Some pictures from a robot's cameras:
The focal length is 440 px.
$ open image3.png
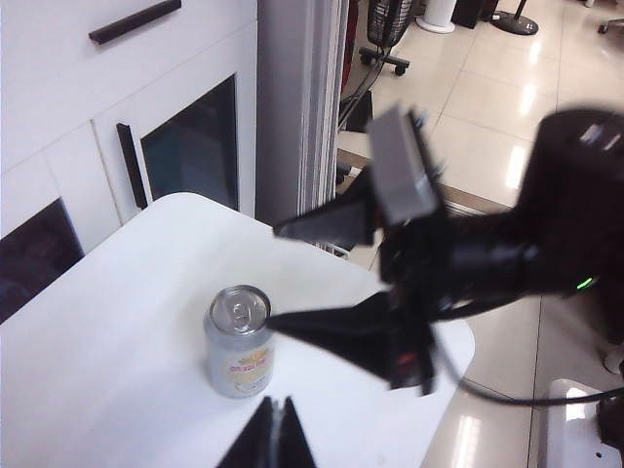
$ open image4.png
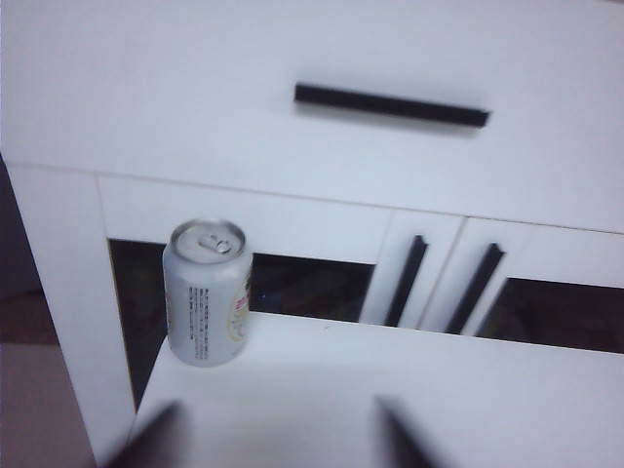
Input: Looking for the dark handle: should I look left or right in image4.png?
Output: right
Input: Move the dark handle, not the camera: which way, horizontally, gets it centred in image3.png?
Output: right
